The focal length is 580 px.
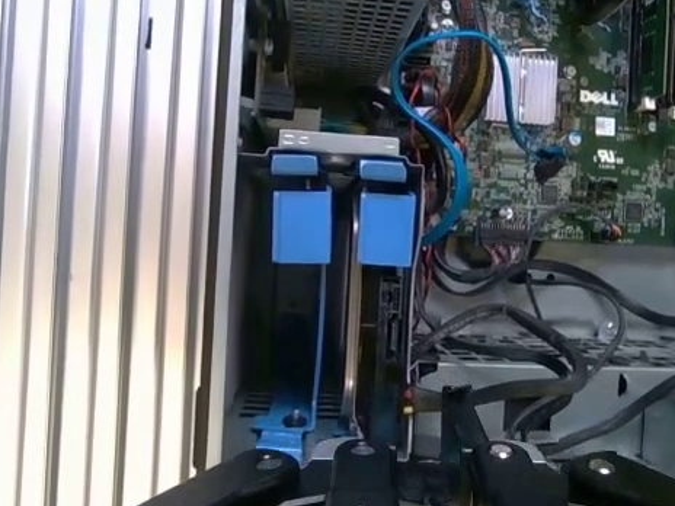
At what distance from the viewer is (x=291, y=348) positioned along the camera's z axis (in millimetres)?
348

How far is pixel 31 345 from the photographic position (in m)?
0.346

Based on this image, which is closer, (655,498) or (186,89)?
(655,498)

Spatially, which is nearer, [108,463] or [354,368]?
[354,368]

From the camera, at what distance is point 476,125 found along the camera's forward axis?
1.144ft

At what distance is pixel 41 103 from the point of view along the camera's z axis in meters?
0.343

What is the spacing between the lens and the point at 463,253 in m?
0.356

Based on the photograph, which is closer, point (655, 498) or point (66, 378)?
point (655, 498)

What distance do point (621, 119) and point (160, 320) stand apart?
31.4cm

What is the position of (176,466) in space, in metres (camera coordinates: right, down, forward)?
(-0.096, 0.128, 0.355)

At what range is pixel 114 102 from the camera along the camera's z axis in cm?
34.9

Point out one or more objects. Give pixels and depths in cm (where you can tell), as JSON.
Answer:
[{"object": "disk", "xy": [387, 230], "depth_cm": 21.0}, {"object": "thin blue wire", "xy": [458, 175]}]

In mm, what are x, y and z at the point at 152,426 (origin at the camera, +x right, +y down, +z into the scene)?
(-111, 104, 354)

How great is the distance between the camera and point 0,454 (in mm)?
345

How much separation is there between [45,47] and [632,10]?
0.362m

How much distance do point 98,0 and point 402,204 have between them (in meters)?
0.253

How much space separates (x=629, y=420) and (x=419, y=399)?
0.123 meters

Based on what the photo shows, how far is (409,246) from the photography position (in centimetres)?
21.1
